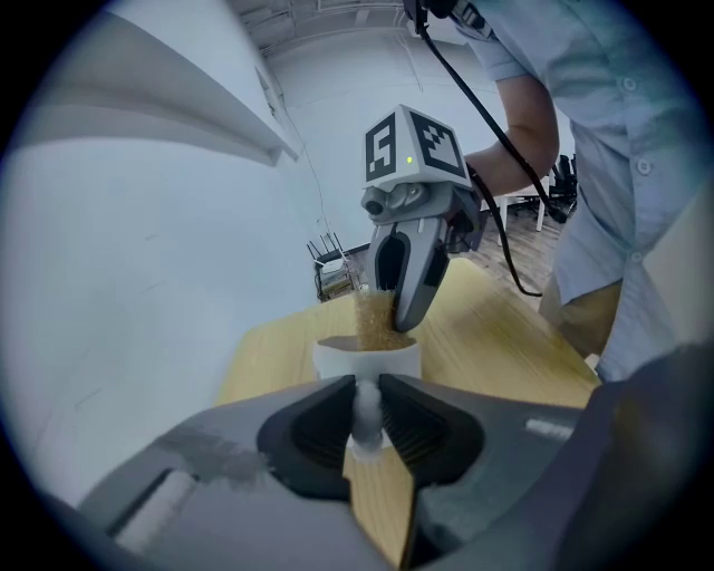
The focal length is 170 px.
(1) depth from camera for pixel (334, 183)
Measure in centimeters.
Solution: 180.1 cm.
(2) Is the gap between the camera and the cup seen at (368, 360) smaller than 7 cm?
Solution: No
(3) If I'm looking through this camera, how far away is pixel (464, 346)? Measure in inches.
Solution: It's roughly 8.7 in from the lens.
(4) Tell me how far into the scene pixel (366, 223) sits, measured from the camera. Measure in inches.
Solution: I'd say 83.3 in.
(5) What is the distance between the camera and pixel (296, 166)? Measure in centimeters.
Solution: That's 154.7 cm.
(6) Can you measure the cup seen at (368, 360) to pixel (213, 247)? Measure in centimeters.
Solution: I'd say 53.2 cm.
